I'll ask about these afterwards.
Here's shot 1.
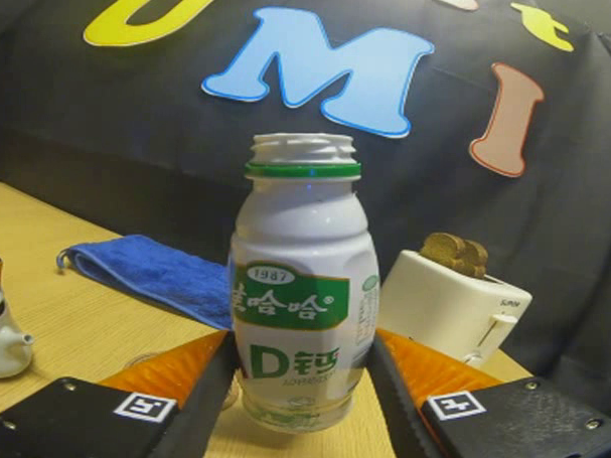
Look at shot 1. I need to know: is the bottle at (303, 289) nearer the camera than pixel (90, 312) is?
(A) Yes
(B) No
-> A
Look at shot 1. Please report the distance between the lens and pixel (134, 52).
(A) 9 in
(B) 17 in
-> B
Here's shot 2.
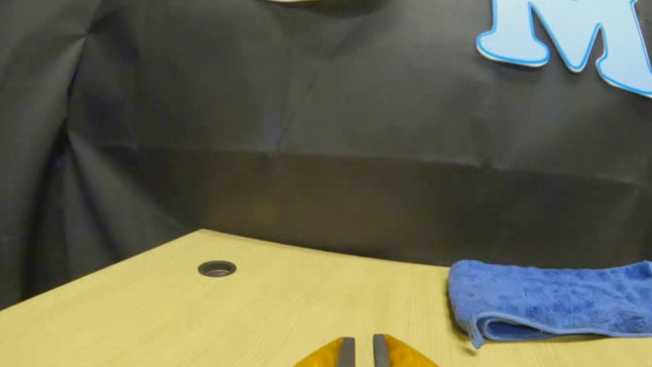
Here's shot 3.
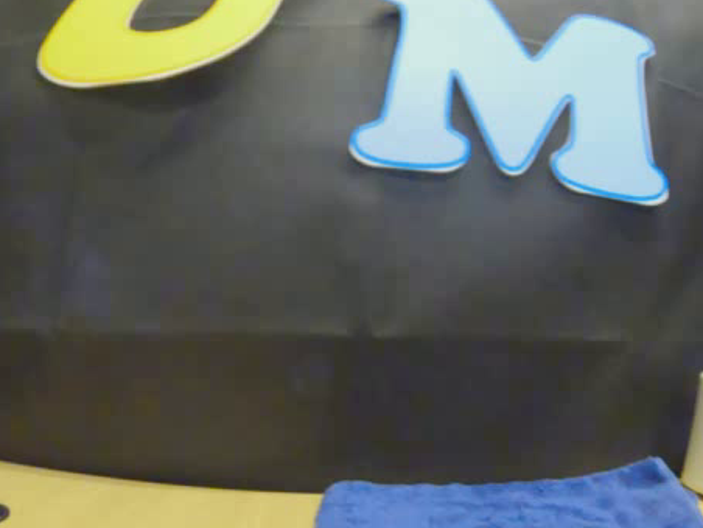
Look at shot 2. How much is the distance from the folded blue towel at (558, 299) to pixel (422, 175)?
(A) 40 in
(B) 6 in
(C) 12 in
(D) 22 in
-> C
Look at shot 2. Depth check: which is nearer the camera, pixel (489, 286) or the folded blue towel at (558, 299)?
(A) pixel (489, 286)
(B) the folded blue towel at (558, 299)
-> B
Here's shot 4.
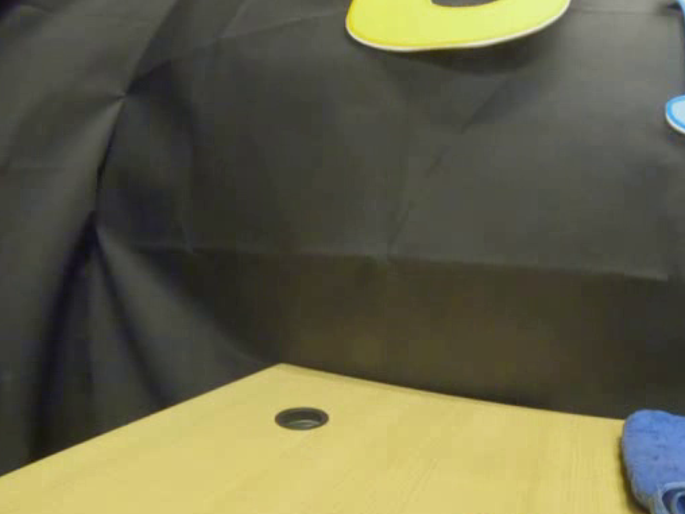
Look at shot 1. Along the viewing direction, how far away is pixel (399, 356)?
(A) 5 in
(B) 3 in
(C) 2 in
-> A
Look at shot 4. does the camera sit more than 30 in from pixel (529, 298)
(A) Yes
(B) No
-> B
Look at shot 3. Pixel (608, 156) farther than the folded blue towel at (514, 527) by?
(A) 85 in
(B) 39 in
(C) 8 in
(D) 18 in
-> C
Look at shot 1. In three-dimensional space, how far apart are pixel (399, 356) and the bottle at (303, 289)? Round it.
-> 2 in.
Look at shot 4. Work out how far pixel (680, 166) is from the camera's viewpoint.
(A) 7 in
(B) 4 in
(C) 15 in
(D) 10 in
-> C
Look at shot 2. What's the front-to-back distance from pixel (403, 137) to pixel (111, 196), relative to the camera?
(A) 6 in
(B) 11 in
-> A
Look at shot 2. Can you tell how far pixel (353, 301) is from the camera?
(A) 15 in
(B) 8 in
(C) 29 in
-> A
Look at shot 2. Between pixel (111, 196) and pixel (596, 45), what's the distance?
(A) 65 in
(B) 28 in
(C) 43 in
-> C
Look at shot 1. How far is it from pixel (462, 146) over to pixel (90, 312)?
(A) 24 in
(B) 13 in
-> A
